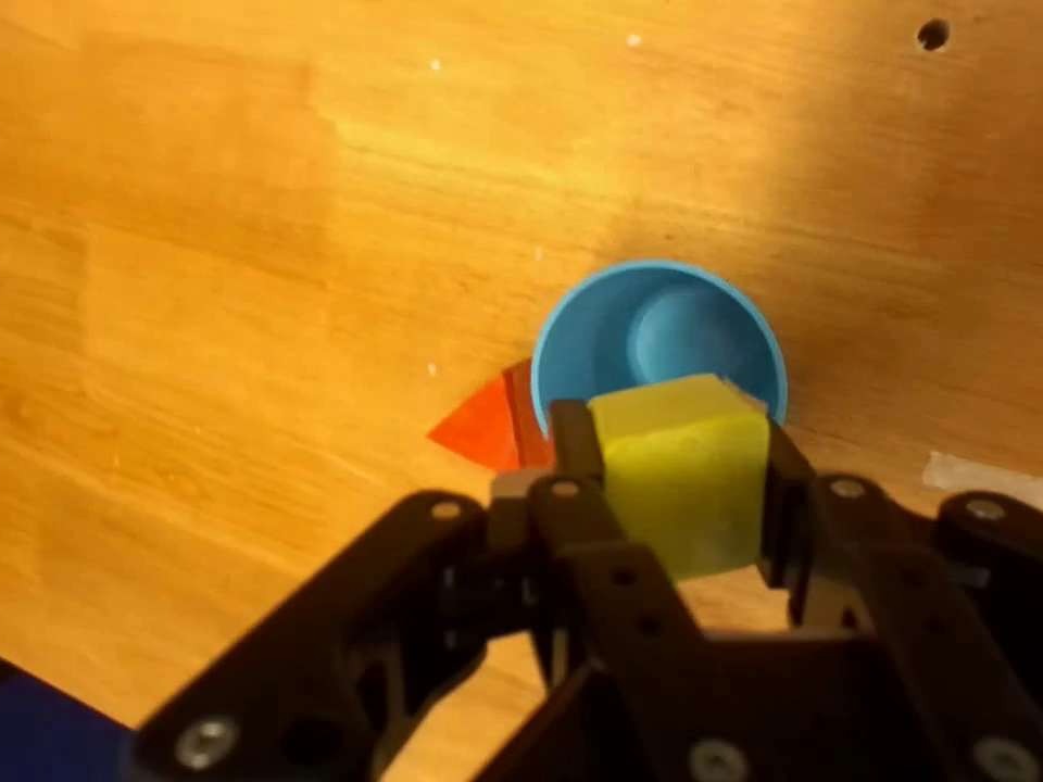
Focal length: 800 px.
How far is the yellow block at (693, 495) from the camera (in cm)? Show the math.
True span ≈ 3.9 cm
Opposite edges: (672, 381), (708, 575)
Apparent span = √((708 − 672)² + (575 − 381)²) = 197 px
Distance from the camera = focal length × true span ÷ apparent span = 800 × 3.9 ÷ 197 = 15.8 cm
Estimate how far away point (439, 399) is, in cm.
37.7
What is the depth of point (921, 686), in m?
0.077
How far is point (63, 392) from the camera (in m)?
0.487
